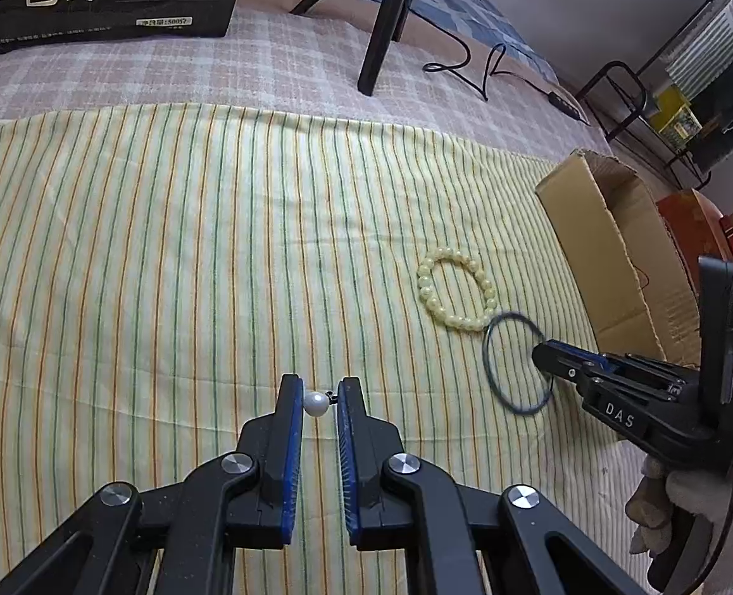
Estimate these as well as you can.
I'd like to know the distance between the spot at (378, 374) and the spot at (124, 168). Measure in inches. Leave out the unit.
7
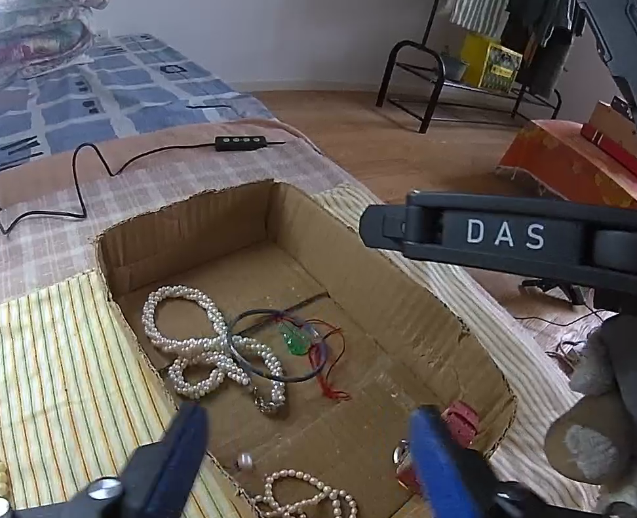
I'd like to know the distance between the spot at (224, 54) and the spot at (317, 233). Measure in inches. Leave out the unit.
62
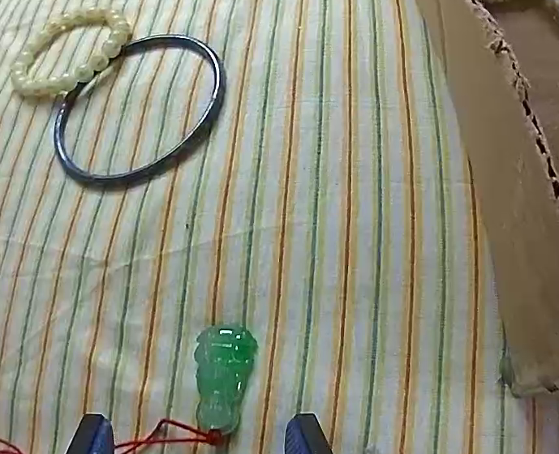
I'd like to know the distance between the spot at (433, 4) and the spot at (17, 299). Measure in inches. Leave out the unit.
7
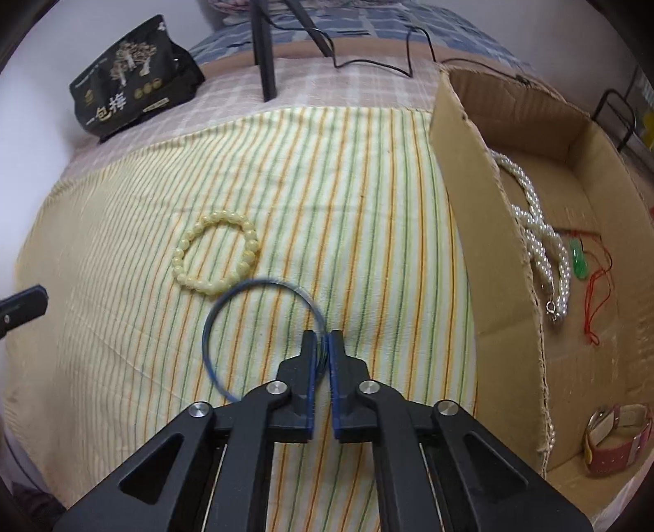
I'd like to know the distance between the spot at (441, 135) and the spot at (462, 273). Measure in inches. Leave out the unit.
3
